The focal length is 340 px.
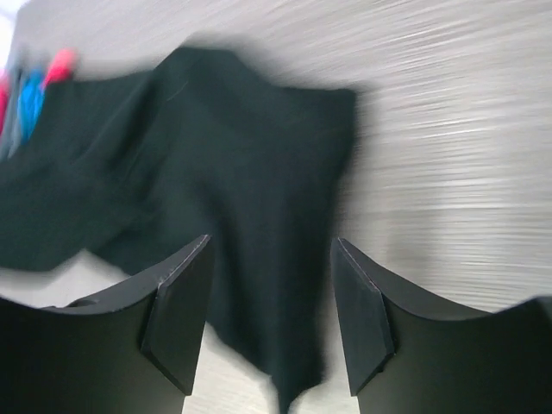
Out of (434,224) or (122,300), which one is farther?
(434,224)

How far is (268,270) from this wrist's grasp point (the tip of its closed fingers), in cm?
8.3

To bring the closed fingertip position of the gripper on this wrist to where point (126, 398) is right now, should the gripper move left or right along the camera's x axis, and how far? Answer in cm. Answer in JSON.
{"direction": "left", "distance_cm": 3.0}

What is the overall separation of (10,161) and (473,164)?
1.624 ft

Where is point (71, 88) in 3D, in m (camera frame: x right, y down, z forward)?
(-0.254, -0.146, 0.412)

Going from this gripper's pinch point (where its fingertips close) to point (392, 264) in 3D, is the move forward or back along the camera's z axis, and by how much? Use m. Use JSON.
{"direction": "forward", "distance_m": 0.058}

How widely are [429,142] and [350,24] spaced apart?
0.115m

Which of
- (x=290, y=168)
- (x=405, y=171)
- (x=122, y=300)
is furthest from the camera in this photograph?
(x=290, y=168)

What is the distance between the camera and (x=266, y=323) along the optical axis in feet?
0.740

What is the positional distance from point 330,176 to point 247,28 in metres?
0.177

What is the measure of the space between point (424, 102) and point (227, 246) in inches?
6.53

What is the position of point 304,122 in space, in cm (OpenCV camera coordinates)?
(2.0, -6.2, 24.9)

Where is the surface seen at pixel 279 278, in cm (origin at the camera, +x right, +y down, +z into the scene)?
(0.1, 4.7, 22.4)

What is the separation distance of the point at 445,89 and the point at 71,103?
40.6 centimetres

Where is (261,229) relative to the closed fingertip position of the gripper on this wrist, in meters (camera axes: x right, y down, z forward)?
(-0.008, -0.002, 0.088)

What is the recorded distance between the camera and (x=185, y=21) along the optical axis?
366 millimetres

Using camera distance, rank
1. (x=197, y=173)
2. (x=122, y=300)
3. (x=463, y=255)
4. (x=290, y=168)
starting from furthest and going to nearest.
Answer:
(x=197, y=173), (x=290, y=168), (x=463, y=255), (x=122, y=300)

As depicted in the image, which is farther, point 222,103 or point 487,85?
point 222,103

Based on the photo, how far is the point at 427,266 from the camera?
197 millimetres

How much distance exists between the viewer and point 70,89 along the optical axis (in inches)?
16.24

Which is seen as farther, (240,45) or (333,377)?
(240,45)

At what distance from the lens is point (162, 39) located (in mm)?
381

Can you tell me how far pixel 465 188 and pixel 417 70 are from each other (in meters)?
0.085

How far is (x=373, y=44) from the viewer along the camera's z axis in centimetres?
24.1

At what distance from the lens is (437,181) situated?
0.664 feet

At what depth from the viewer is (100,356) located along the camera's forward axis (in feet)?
0.187

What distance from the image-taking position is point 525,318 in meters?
0.039
